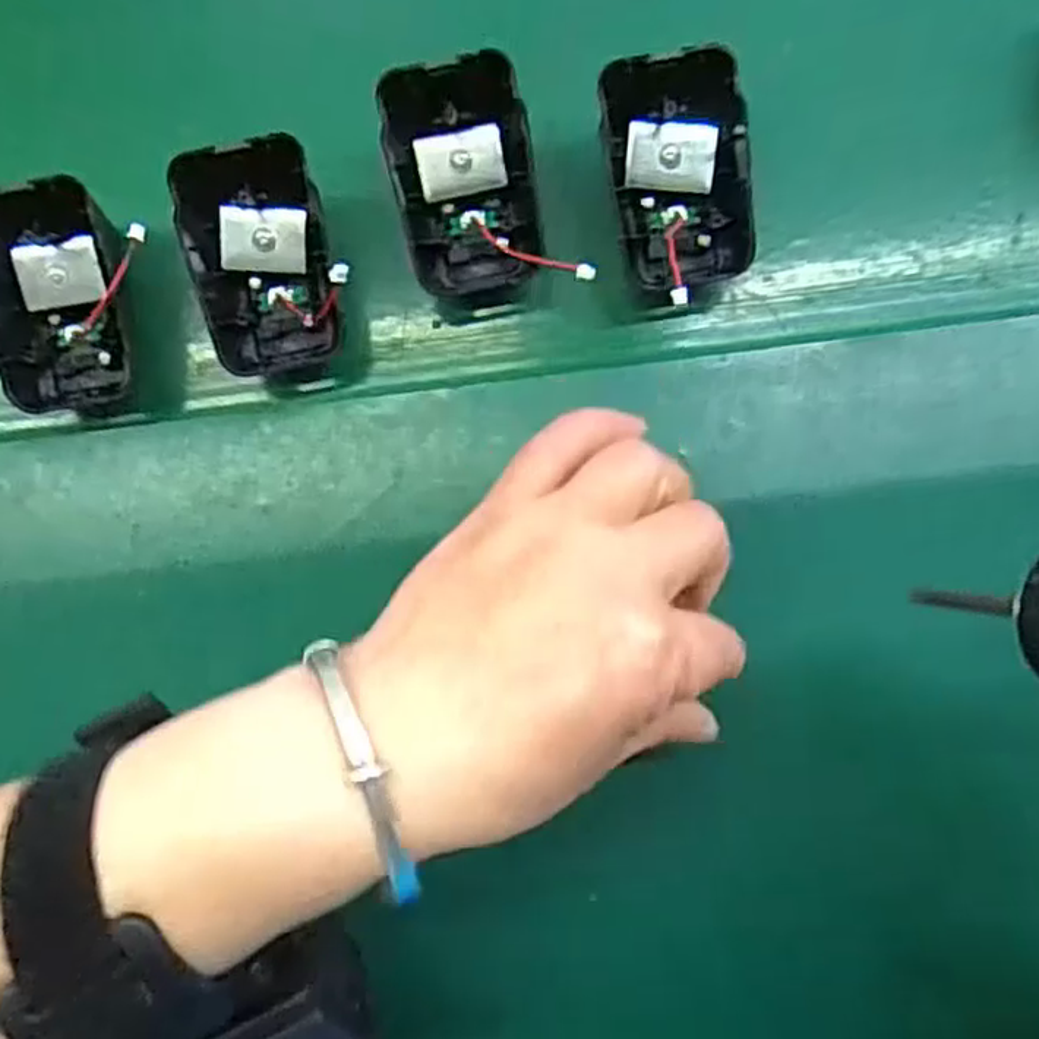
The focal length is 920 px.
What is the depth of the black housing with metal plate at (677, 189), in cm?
29.2
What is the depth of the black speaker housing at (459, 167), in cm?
29.8
